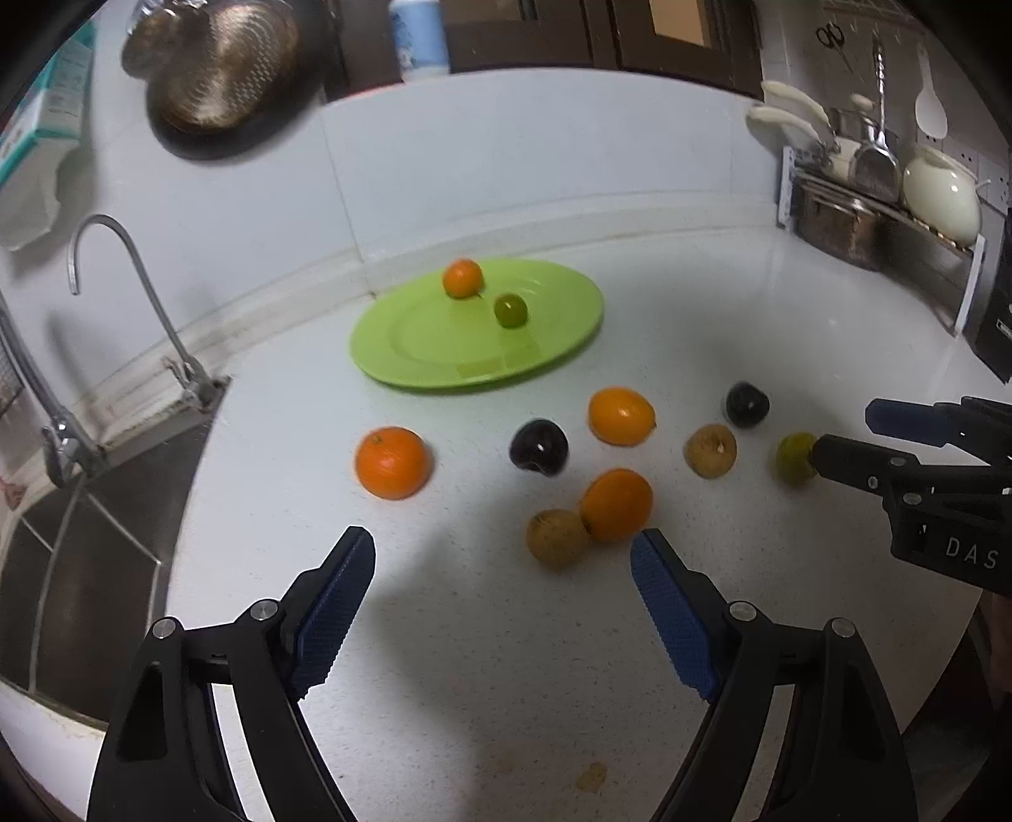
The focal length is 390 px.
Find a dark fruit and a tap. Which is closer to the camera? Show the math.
Dark fruit: pixel (539, 446), depth ≈ 19.2 cm
Tap: pixel (202, 392), depth ≈ 33.7 cm
Compare the depths: 19.2 < 33.7
Closer: dark fruit
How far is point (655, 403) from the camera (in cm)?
23.4
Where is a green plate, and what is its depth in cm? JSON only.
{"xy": [419, 337], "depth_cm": 32.2}
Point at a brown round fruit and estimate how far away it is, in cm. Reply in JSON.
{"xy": [711, 449], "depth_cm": 17.4}
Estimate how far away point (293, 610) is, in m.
0.069
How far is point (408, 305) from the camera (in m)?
0.359
